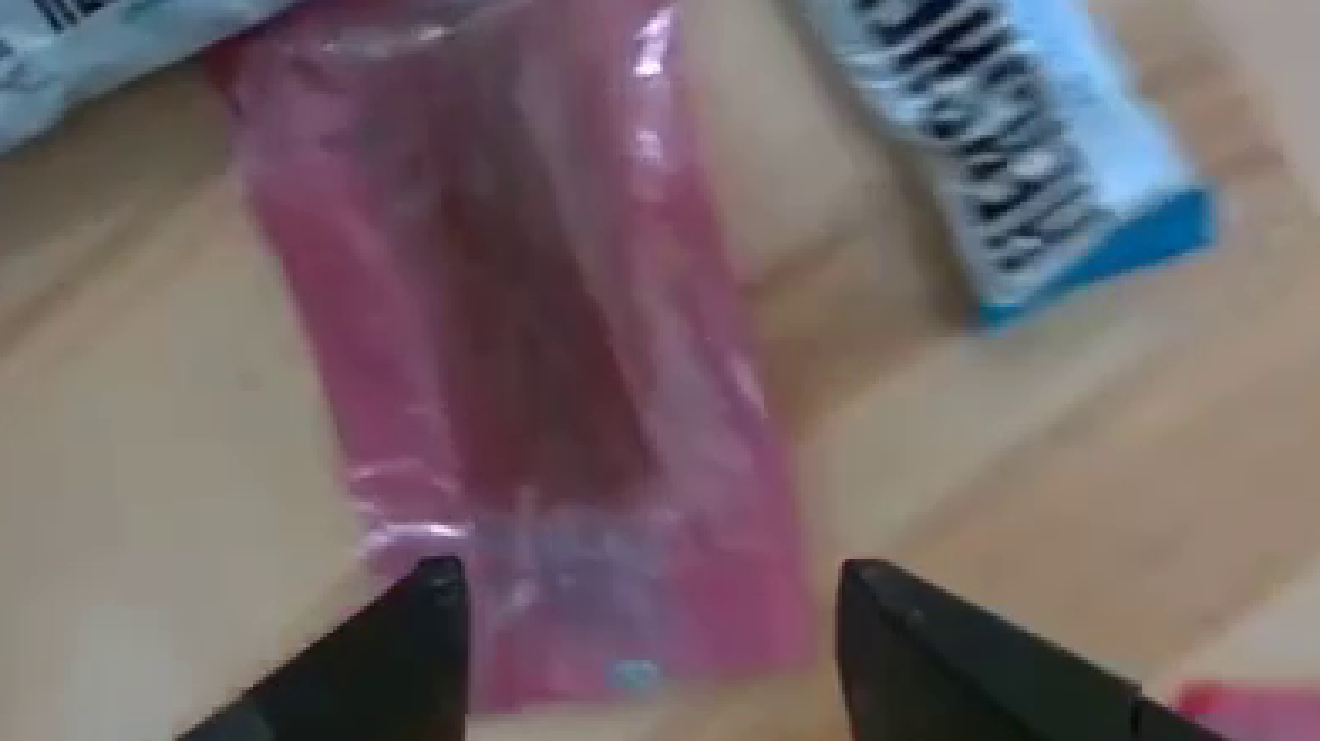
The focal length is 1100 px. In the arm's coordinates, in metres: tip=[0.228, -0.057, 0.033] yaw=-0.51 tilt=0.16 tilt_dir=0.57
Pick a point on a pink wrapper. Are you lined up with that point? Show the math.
Pink wrapper: at (469, 156)
Spot straight below the gripper: (611, 491)
Error right in the picture ~ -0.018 m
Error up in the picture ~ 0.045 m
Picture right, in the arm's axes = (cos(yaw), sin(yaw)) = (cos(-0.51), sin(-0.51)) = (0.873, -0.488)
Picture up, in the arm's axes = (-sin(yaw), cos(yaw)) = (0.488, 0.873)
Move = error right * picture right + error up * picture up = -0.018 * (0.873, -0.488) + 0.045 * (0.488, 0.873) = (0.006, 0.048) m
New position = tip + move = (0.228, -0.057) + (0.006, 0.048) = (0.234, -0.009) m
Length of the move = sqrt(0.006**2 + 0.048**2) = 0.048 m
Lined up (within 0.02 m)? 0.048 >= 0.02, so no
